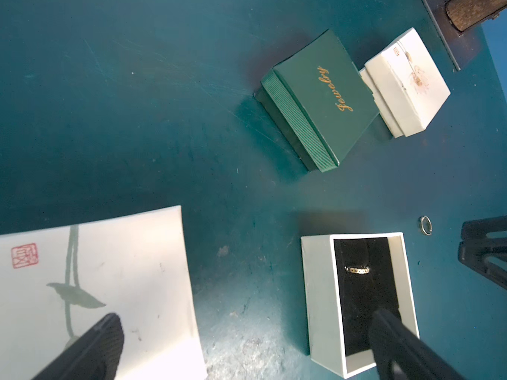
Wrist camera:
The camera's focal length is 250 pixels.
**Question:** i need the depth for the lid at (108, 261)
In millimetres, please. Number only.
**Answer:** 120

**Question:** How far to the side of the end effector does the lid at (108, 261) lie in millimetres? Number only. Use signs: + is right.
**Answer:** -66

